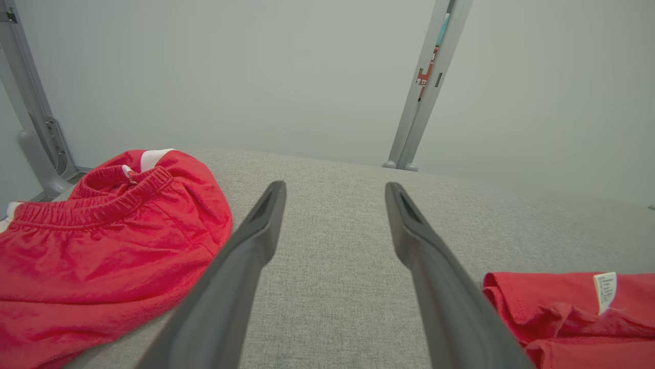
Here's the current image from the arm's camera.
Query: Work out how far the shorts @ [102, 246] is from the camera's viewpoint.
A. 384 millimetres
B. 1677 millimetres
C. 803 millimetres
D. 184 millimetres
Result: D
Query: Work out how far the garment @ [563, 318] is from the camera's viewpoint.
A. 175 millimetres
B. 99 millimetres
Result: A
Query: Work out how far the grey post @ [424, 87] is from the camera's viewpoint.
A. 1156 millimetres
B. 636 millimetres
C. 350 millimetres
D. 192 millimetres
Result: B
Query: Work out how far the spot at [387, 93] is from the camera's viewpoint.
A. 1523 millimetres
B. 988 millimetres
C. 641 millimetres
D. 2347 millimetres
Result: C
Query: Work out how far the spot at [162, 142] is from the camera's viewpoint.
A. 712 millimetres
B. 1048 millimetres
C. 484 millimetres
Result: A
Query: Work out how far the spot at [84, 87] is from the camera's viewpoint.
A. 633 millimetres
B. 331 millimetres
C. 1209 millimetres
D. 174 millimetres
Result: A
